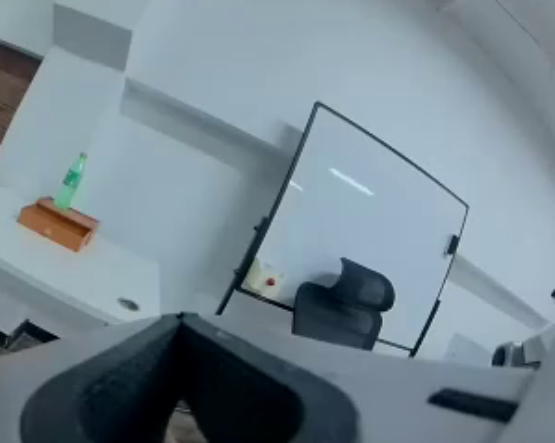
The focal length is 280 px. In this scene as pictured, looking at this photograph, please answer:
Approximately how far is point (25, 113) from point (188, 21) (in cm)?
92.1

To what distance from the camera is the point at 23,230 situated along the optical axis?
0.623 metres

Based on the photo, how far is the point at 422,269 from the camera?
5.254 ft

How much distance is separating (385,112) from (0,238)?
1.856 m

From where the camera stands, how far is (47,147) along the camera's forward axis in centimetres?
89.3

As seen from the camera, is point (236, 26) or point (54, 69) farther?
point (236, 26)

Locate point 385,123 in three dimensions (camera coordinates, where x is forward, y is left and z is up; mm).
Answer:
(1588, -630, 530)

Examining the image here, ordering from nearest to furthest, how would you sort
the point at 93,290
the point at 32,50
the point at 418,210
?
the point at 93,290, the point at 32,50, the point at 418,210

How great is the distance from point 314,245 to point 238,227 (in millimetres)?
405

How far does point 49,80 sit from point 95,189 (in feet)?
1.925

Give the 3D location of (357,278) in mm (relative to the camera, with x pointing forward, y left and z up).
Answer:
(1203, -328, -233)

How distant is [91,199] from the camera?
1151 millimetres

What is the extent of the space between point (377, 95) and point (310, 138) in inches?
25.11

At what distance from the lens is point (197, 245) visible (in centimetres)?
139.4

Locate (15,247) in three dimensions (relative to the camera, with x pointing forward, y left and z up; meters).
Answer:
(0.522, 0.667, -0.097)

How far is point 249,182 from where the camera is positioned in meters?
1.462

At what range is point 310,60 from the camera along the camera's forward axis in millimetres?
1379

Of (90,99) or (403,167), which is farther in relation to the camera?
(403,167)

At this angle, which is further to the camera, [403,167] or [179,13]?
[403,167]

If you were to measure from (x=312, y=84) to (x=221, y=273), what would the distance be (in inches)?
42.88

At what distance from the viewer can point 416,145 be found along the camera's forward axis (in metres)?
1.695

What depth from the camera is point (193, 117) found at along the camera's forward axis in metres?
1.310

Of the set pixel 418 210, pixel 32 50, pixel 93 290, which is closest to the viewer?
pixel 93 290
